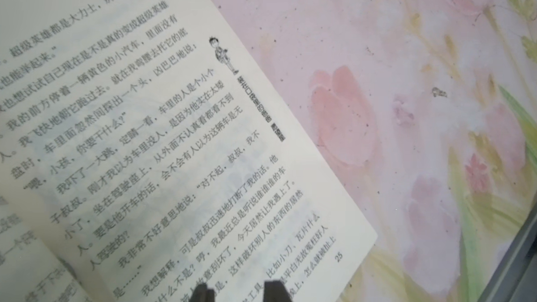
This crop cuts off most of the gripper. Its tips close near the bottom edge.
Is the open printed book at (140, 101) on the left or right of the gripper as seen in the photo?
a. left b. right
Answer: a. left
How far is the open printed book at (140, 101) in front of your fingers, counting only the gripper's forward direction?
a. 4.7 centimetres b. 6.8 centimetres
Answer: b. 6.8 centimetres
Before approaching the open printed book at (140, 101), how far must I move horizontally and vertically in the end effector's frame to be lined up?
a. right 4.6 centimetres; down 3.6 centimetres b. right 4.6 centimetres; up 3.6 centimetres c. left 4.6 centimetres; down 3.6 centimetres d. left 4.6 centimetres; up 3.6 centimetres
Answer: d. left 4.6 centimetres; up 3.6 centimetres
